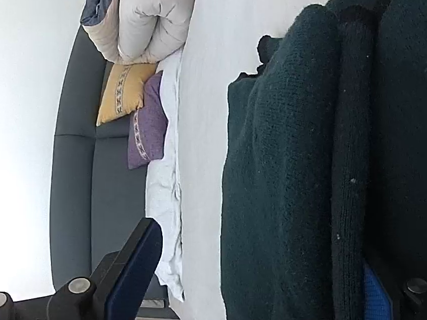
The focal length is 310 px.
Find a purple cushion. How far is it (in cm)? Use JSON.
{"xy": [149, 134], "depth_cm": 123.8}
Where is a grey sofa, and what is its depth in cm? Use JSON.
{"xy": [77, 171], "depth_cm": 150.7}
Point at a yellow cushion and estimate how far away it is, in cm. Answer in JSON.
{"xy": [122, 94], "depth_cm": 135.4}
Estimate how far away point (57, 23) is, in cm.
172.3
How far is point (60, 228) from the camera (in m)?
1.434
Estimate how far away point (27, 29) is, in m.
1.636
